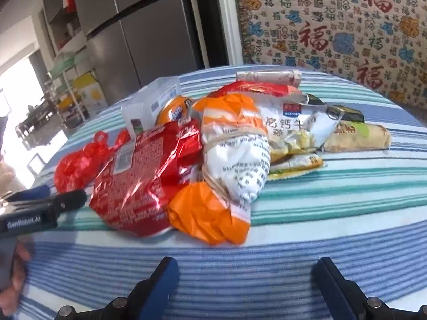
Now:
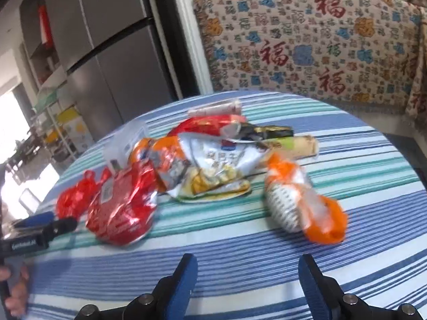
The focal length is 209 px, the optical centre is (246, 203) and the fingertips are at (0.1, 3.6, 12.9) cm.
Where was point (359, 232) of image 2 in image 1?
out of view
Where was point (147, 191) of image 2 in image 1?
[186, 162]
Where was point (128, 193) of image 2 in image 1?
[158, 163]
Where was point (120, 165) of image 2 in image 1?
[143, 127]
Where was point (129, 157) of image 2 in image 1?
[158, 117]
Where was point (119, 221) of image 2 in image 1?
[140, 203]
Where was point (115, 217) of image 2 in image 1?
[134, 197]
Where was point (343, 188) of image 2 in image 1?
[415, 193]
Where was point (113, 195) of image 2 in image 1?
[132, 164]
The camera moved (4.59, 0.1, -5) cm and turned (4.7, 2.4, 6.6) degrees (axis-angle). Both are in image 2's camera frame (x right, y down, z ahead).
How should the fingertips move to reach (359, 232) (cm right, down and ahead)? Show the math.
Match in image 1: out of view, so can't triangulate
Estimated depth ~ 15.8 cm
Right of the camera ~ 9.6 cm
Down from the camera ~ 2.5 cm
Offset = (right, down, depth) - fingertips = (9.6, 2.5, 15.8) - (0.1, 3.6, 12.9) = (9.5, -1.1, 2.9) cm
If I closed now, would that point be between the fingertips? no
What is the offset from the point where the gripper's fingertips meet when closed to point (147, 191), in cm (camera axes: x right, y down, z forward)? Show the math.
Match in image 1: (186, 162)
Lens distortion: too large to triangulate
Estimated depth ~ 18.5 cm
Right of the camera ~ -9.5 cm
Down from the camera ~ -1.2 cm
Offset = (right, down, depth) - fingertips = (-9.5, -1.2, 18.5) - (0.1, 3.6, 12.9) = (-9.6, -4.8, 5.6) cm
If I closed now, would that point be between the fingertips? no
